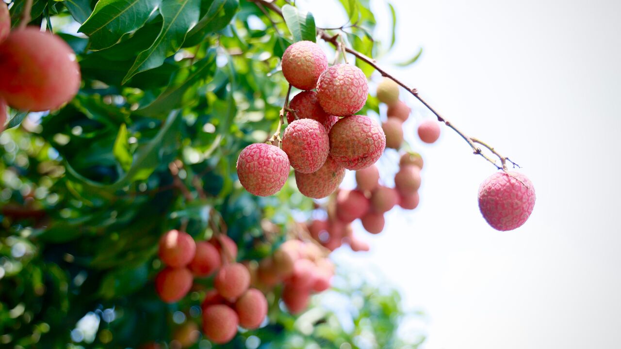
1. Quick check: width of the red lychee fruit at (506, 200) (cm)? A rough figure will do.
I'd say 3cm.
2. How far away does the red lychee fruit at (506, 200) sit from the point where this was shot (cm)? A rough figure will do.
Close to 33cm.
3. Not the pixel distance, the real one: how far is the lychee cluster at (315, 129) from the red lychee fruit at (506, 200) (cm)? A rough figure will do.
My estimate is 11cm.
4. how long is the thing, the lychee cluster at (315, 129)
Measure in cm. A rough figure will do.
9cm end to end.
